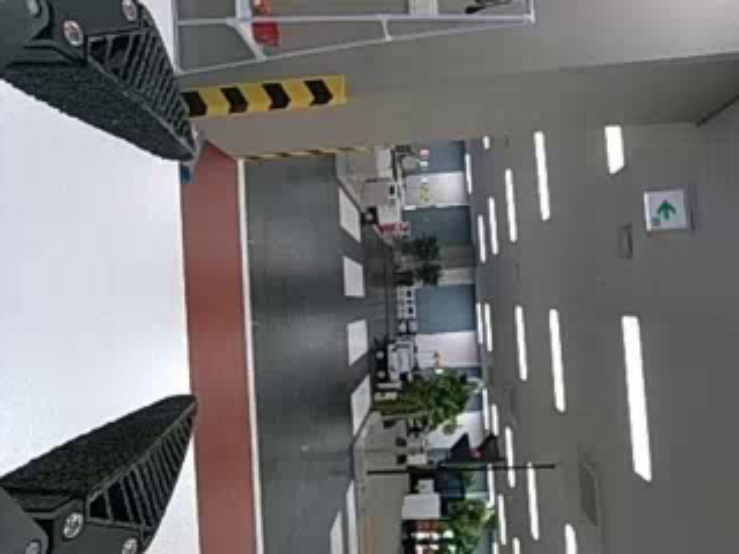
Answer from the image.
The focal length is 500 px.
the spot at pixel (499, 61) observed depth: 81.6in
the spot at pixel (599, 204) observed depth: 173.4in
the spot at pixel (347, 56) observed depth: 84.7in
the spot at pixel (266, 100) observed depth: 87.6in
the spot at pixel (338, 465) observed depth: 216.7in
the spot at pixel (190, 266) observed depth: 98.2in
